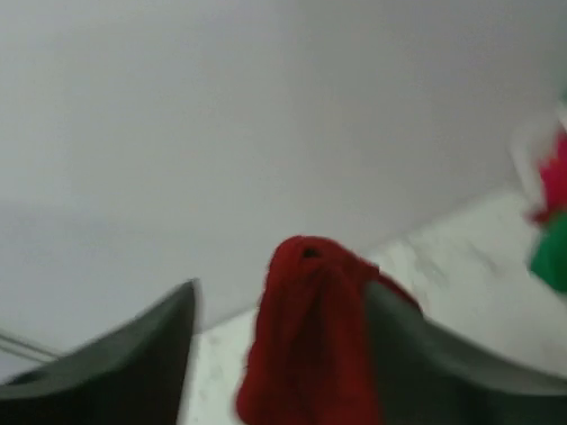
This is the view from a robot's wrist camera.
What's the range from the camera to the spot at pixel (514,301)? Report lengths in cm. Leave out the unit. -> 47.9
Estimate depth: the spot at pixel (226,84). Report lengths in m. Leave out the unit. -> 0.489
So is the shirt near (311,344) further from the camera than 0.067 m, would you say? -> yes
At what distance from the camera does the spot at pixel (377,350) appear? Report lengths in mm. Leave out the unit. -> 121
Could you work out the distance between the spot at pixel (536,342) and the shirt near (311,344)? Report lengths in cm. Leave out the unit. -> 39.1
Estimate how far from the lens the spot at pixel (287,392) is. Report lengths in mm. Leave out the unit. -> 159
